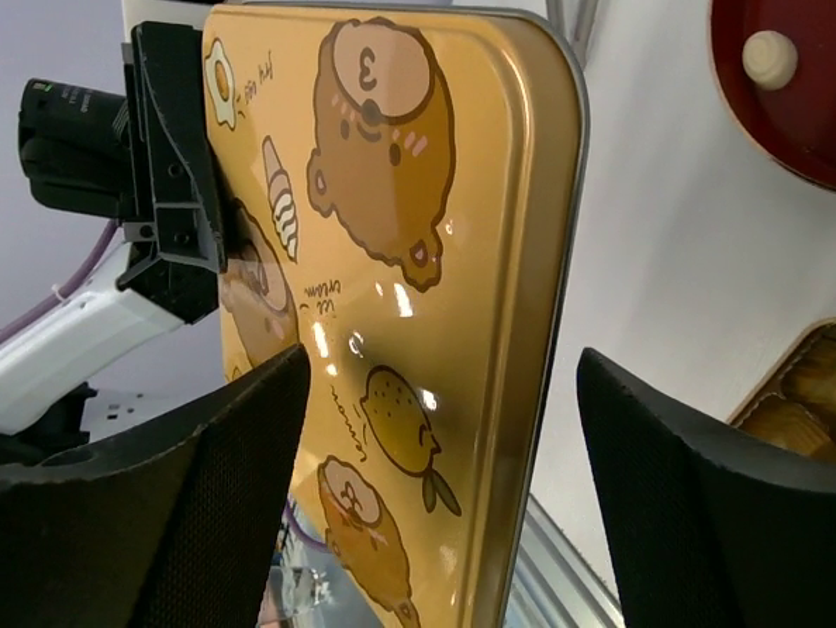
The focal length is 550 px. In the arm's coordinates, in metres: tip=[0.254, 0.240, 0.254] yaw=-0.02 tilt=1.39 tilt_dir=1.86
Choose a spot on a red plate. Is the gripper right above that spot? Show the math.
Red plate: at (817, 121)
Going straight down, the gripper lands at: (821, 407)
Gap right in the image ≈ 0.013 m
Gap up in the image ≈ 0.156 m
Image right, in the arm's axes = (cos(yaw), sin(yaw)) = (cos(-0.02), sin(-0.02)) = (1.000, -0.020)
Image up, in the arm's axes = (-sin(yaw), cos(yaw)) = (0.020, 1.000)
Move = gap right × image right + gap up × image up = 0.013 × (1.000, -0.020) + 0.156 × (0.020, 1.000) = (0.016, 0.156) m
Goal = tip + move = (0.254, 0.240) + (0.016, 0.156) = (0.270, 0.396) m
Length of the move = √(0.016² + 0.156²) = 0.157 m
Lined up (within 0.02 m)? 0.157 ≥ 0.02, so no
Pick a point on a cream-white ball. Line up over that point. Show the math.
Cream-white ball: at (770, 58)
Going straight down, the gripper lands at: (821, 407)
Gap right in the image ≈ 0.002 m
Gap up in the image ≈ 0.203 m
Image right, in the arm's axes = (cos(yaw), sin(yaw)) = (cos(-0.02), sin(-0.02)) = (1.000, -0.020)
Image up, in the arm's axes = (-sin(yaw), cos(yaw)) = (0.020, 1.000)
Move = gap right × image right + gap up × image up = 0.002 × (1.000, -0.020) + 0.203 × (0.020, 1.000) = (0.006, 0.203) m
Goal = tip + move = (0.254, 0.240) + (0.006, 0.203) = (0.260, 0.443) m
Length of the move = √(0.006² + 0.203²) = 0.203 m
Already lined up (within 0.02 m)? 0.203 ≥ 0.02, so no
